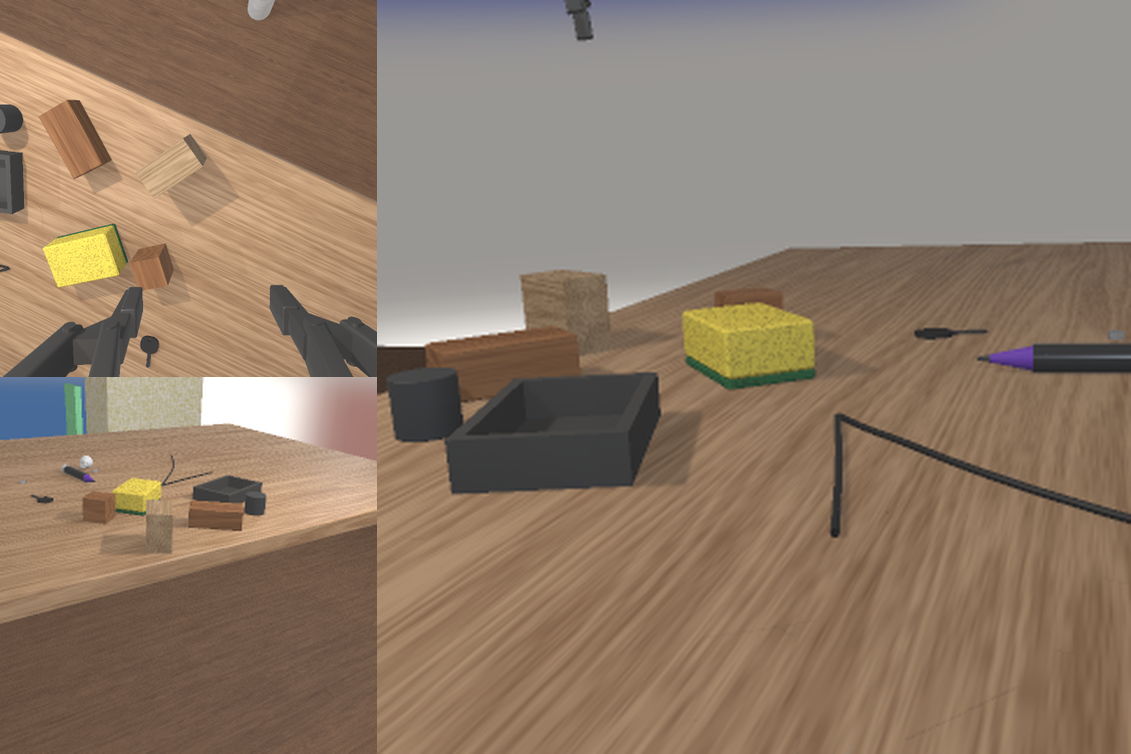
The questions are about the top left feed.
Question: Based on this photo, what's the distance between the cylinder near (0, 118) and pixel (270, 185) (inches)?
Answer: ~13.1 inches

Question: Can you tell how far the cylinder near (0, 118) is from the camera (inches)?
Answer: About 14.2 inches.

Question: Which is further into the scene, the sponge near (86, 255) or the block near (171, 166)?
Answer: The sponge is more distant.

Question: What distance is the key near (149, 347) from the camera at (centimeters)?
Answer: About 45.0 centimeters.

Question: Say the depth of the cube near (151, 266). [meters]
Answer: It's roughly 0.376 meters from the lens.

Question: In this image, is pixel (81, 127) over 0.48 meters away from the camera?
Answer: No

